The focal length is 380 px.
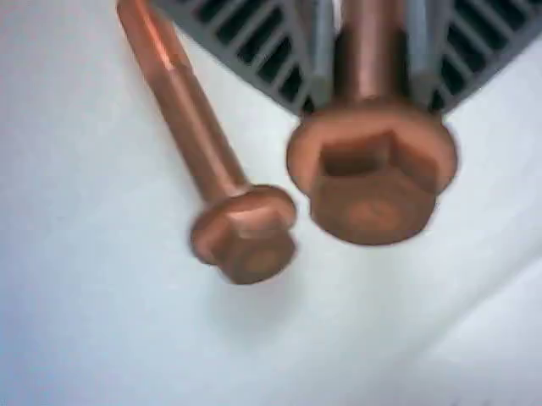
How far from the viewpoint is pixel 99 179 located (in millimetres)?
164

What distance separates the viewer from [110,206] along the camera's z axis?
0.169 meters

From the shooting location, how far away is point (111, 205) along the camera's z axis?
169mm

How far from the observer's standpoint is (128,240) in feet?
0.578

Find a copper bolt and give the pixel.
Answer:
(370, 165)
